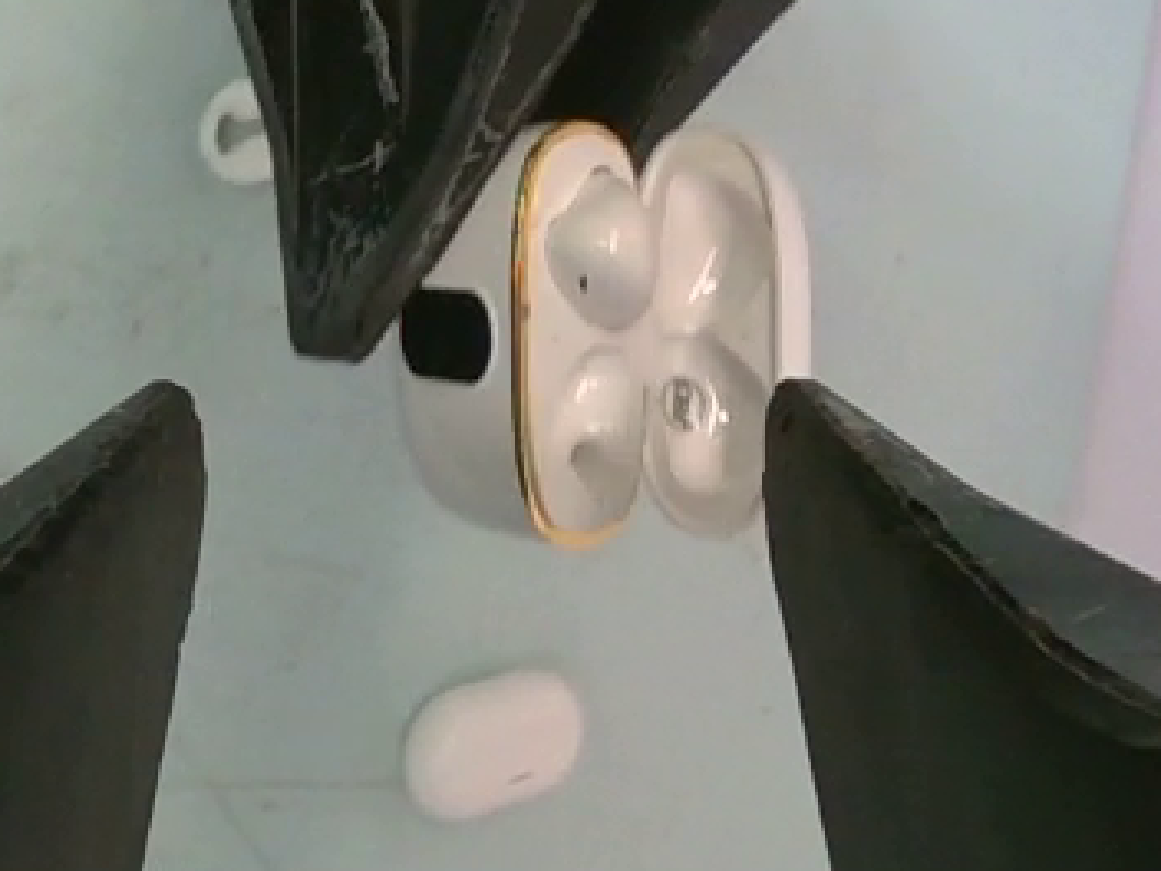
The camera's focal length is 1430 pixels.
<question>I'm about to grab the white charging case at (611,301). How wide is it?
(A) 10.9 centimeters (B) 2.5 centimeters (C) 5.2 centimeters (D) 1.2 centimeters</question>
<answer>C</answer>
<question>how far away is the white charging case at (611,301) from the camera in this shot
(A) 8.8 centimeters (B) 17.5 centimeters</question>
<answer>B</answer>
